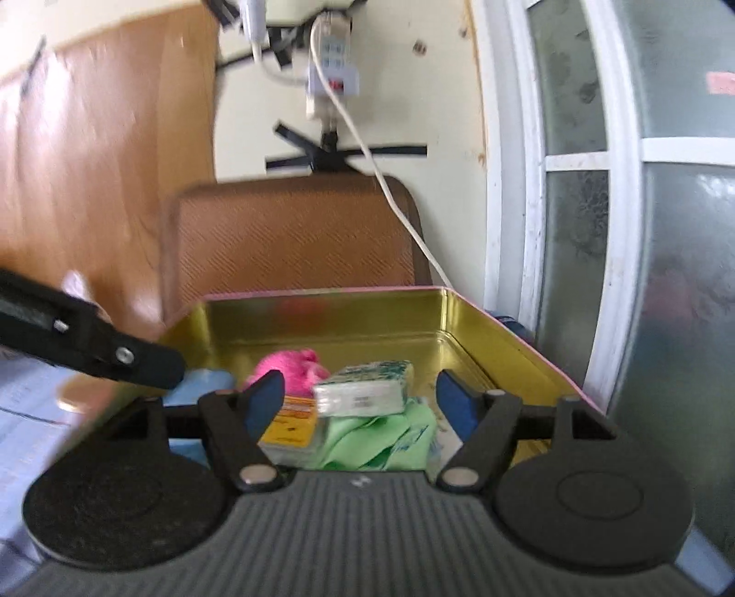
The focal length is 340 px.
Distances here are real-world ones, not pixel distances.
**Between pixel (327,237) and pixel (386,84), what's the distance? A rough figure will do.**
It's about 25 centimeters.

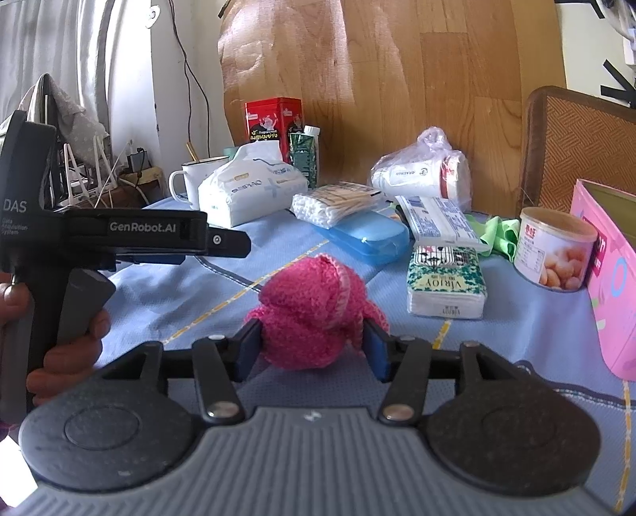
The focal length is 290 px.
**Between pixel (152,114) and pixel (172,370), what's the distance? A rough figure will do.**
It's about 82 centimeters.

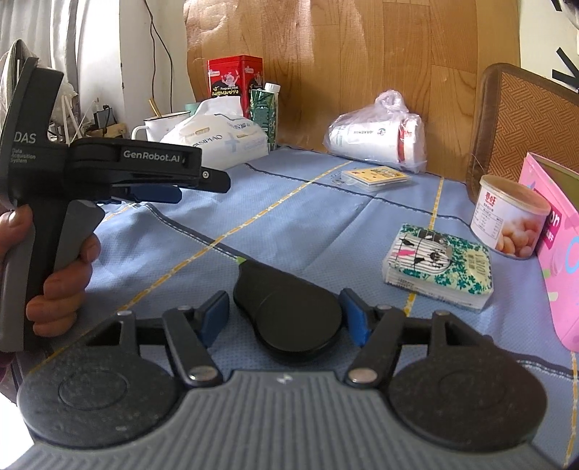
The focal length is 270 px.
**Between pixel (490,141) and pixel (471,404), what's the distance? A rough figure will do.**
It's about 47 centimeters.

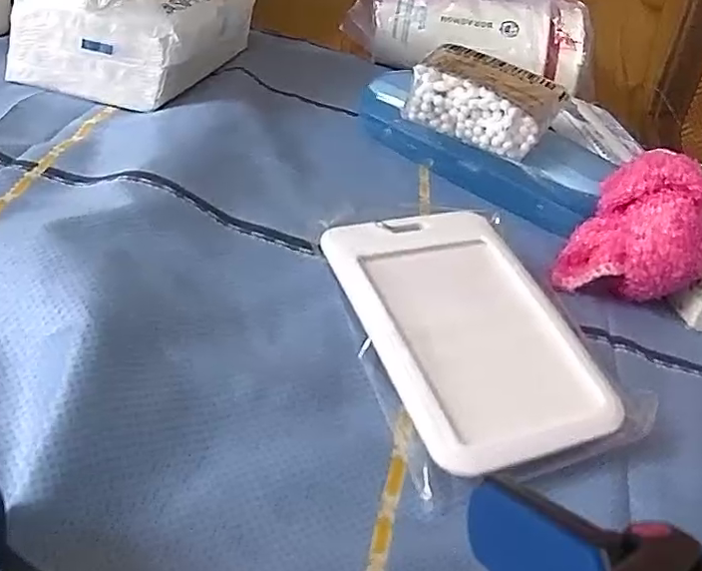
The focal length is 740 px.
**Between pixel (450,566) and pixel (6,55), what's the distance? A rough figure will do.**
It's about 35 centimeters.

